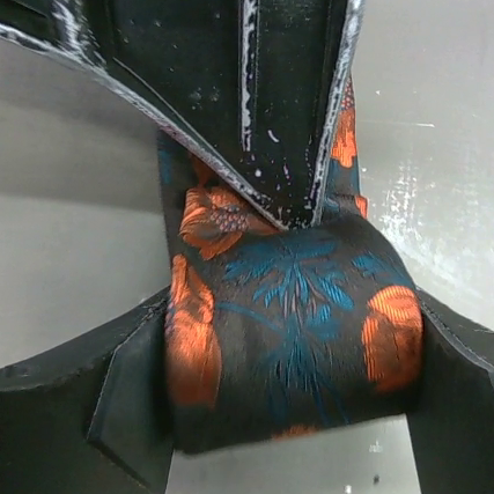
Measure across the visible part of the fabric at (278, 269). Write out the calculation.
Actual size ≈ 5.8 cm
Edges: (172, 293), (390, 245)
Size in the image = √((390 - 172)² + (293 - 245)²) = 223 px
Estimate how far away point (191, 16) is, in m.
0.104
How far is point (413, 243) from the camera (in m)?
0.171
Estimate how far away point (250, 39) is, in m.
0.106
